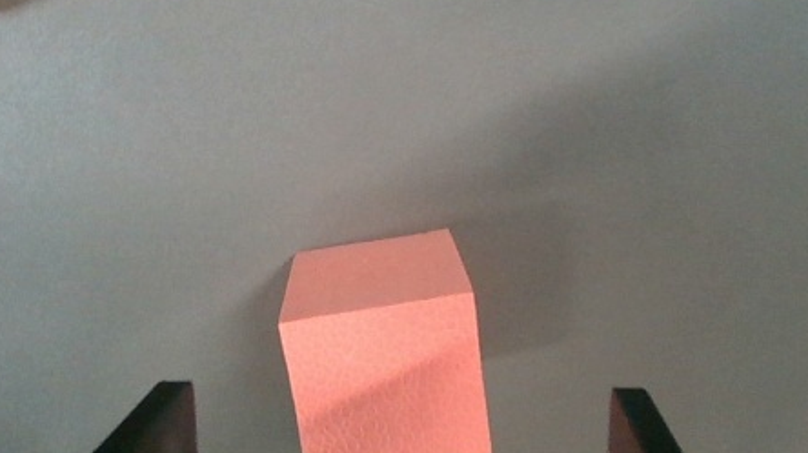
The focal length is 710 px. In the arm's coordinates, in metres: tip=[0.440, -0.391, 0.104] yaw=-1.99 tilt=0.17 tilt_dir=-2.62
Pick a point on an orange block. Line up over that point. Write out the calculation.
Orange block: pixel (388, 357)
Spot straight below the gripper: (391, 329)
Gap right in the image ≈ -0.002 m
Gap up in the image ≈ -0.008 m
Image right, in the arm's axes = (cos(yaw), sin(yaw)) = (cos(-1.99), sin(-1.99)) = (-0.407, -0.913)
Image up, in the arm's axes = (-sin(yaw), cos(yaw)) = (0.913, -0.407)
Move = gap right × image right + gap up × image up = -0.002 × (-0.407, -0.913) + (-0.008) × (0.913, -0.407) = (-0.006, 0.005) m
Target = tip + move = (0.440, -0.391) + (-0.006, 0.005) = (0.434, -0.386) m
Distance to move = √((-0.006)² + 0.005²) = 0.008 m
Lined up before moving (within 0.02 m)? 0.008 < 0.02, so yes
